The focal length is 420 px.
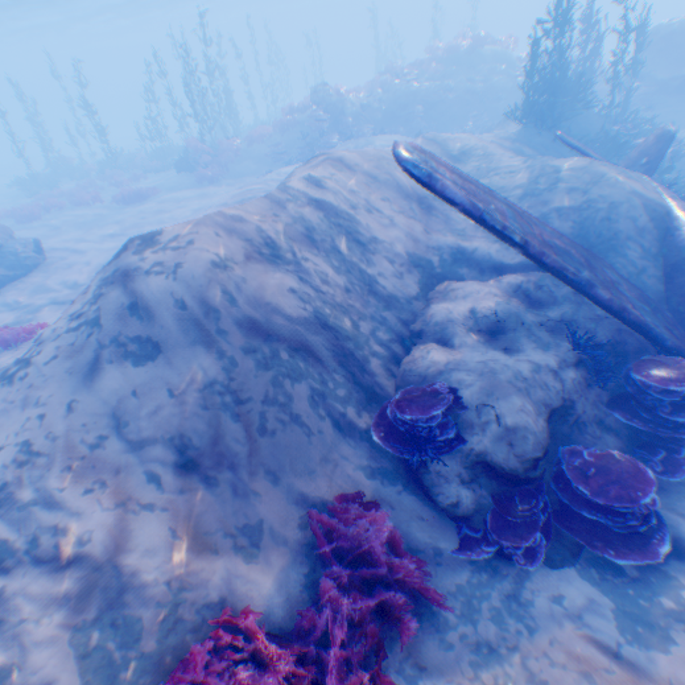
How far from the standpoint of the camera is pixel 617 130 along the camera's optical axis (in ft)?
52.0

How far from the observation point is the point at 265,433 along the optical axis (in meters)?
5.47

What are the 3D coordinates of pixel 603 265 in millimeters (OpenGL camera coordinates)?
(4977, 1483, -8395)

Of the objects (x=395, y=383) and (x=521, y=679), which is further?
(x=395, y=383)

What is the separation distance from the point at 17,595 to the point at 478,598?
15.9 feet

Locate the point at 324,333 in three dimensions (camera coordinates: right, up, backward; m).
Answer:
(-0.30, 0.15, -6.53)

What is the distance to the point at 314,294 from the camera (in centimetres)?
678

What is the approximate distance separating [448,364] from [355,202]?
4.04 m

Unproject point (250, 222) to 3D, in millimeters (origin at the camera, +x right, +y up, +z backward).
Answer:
(-1572, 2032, -6965)

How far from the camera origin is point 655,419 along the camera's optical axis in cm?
655

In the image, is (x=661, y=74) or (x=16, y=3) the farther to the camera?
(x=16, y=3)

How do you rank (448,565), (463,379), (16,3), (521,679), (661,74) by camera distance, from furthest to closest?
1. (16,3)
2. (661,74)
3. (463,379)
4. (448,565)
5. (521,679)

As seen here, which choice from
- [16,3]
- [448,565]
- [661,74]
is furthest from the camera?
[16,3]

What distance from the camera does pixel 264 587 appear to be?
461 cm

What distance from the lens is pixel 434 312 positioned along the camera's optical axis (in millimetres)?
7740

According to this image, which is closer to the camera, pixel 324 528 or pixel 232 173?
pixel 324 528

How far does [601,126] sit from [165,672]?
19859 mm

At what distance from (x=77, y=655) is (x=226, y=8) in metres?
78.7

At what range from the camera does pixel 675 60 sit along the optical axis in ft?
70.1

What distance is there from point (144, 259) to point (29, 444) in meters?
2.82

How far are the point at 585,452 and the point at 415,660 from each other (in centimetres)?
332

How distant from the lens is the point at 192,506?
15.8ft

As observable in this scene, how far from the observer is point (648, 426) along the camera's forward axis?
6.51 m
